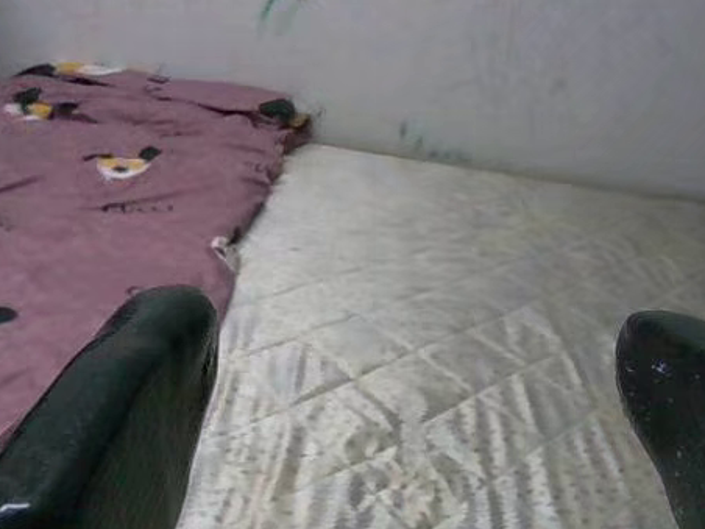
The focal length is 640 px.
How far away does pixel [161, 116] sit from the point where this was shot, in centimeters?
121.5 cm
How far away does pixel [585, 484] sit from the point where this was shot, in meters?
0.593 m
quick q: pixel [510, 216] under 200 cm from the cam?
Yep
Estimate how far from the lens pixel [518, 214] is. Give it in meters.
1.170 m
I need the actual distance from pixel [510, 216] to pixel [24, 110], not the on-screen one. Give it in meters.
0.902 m
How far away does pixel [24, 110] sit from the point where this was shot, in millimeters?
1178 mm
